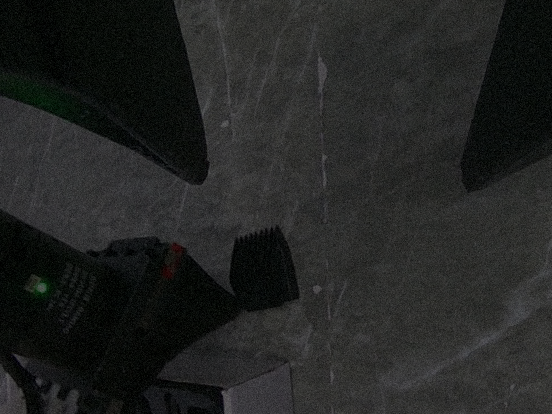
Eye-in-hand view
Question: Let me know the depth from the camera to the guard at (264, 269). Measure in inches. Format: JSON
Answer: {"answer_in": 11.5}

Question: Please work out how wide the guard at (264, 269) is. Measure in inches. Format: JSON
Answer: {"answer_in": 1.8}

